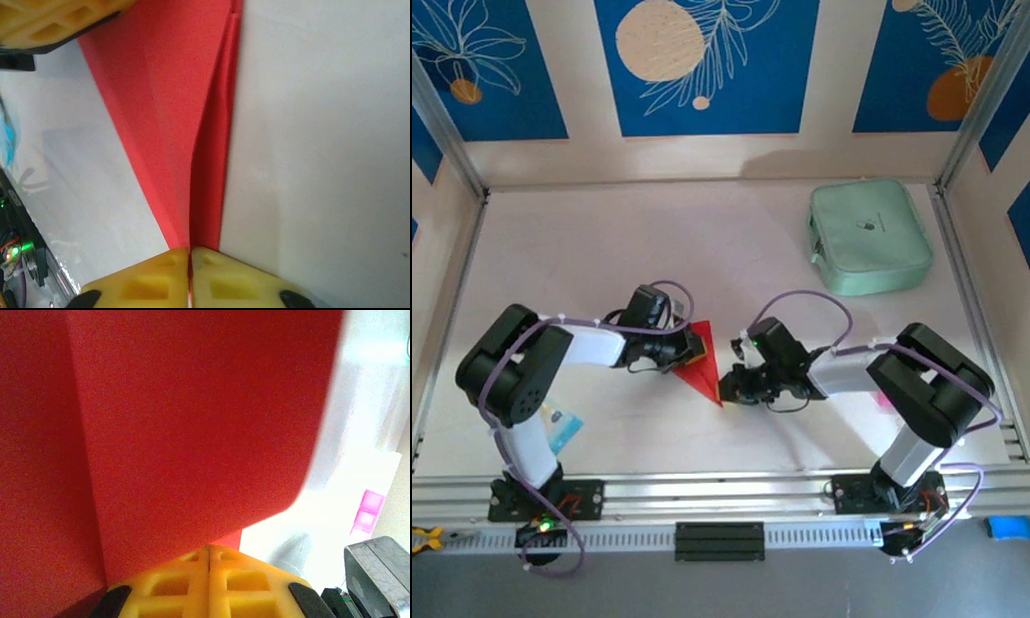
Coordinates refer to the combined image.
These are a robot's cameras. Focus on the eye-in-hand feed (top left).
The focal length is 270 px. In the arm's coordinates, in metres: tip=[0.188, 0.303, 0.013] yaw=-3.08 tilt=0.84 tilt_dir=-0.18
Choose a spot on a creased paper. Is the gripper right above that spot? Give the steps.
Creased paper: at (195, 122)
Spot straight below the gripper: (197, 257)
Offset right in the picture: about 0.001 m
Offset up in the picture: about 0.048 m
Picture right, in the arm's axes = (cos(yaw), sin(yaw)) = (cos(-3.08), sin(-3.08)) = (-0.998, -0.062)
Picture up, in the arm's axes = (-sin(yaw), cos(yaw)) = (0.062, -0.998)
Move = offset right * picture right + offset up * picture up = 0.001 * (-0.998, -0.062) + 0.048 * (0.062, -0.998) = (0.002, -0.048) m
Goal = tip + move = (0.188, 0.303) + (0.002, -0.048) = (0.190, 0.255) m
Distance to move = sqrt(0.002^2 + (-0.048)^2) = 0.048 m
Lined up (within 0.02 m)? 0.048 >= 0.02, so no
